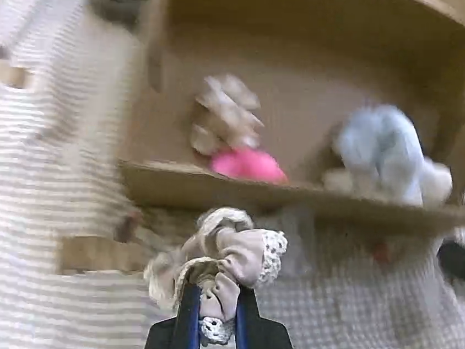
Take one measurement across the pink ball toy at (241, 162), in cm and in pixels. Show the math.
Real span ≈ 5.0 cm
Endpoints: (211, 159), (280, 167)
Span in pixels = √((280 - 211)² + (167 - 159)²) = 69 px
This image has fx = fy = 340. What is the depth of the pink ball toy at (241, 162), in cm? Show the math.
Depth = focal length · real span / span in pixels = 340 · 5.0 / 69 = 24.6 cm
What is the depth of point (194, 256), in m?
0.13
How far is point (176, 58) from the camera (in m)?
0.28
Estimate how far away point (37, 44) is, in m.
0.28
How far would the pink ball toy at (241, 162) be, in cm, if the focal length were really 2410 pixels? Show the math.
Depth = focal length · real span / span in pixels = 2410 · 5.0 / 69 = 174.6 cm
